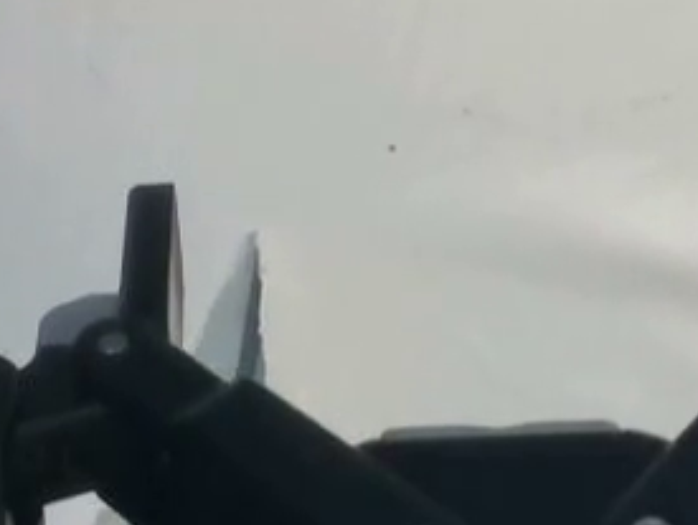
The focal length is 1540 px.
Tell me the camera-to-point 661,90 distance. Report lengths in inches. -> 25.3 inches.
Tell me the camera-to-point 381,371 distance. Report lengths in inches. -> 28.1 inches.
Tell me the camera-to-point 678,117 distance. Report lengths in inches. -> 25.7 inches.
